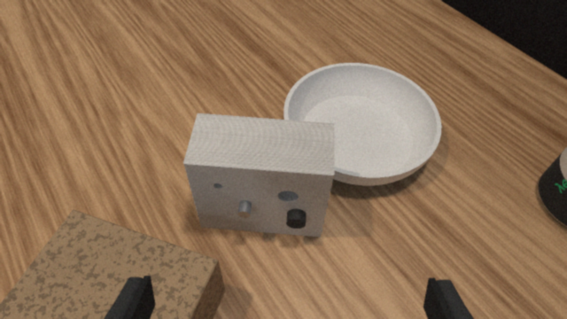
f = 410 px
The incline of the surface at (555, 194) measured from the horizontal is 90 deg.
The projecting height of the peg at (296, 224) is 0.8 cm.
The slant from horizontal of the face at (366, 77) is 71 deg.
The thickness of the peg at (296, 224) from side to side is 1.3 cm.
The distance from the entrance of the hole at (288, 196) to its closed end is 0.8 cm.
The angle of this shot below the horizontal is 52 deg.
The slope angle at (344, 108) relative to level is 0 deg.
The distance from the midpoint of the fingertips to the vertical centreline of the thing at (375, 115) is 20.1 cm.
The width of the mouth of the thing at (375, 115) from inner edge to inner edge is 12.3 cm.
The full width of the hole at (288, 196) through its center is 1.3 cm.
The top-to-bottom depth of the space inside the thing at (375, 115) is 2.6 cm.
